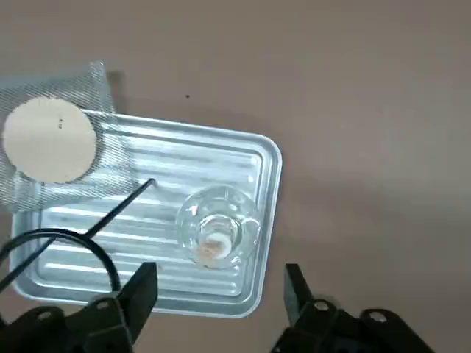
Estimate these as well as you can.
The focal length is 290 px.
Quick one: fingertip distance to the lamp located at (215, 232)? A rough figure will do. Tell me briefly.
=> Distance is 7 cm.
